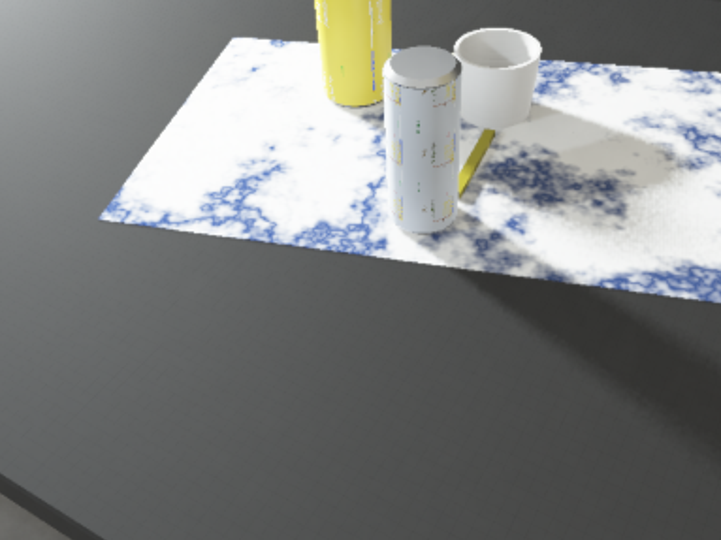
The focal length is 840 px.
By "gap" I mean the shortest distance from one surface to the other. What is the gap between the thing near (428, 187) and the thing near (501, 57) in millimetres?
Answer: 100 mm
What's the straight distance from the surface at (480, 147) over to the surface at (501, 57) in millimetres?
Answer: 107 mm
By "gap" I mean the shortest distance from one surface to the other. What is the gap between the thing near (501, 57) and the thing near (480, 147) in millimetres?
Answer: 9 mm
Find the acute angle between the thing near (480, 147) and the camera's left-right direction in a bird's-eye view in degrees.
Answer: 66 deg
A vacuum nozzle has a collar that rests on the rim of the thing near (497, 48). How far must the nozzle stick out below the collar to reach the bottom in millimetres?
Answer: 59 mm
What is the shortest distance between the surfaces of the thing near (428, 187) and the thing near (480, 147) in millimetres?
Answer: 5 mm
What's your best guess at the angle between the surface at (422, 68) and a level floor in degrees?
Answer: 0 deg
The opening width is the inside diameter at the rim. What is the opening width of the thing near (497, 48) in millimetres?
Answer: 67 mm
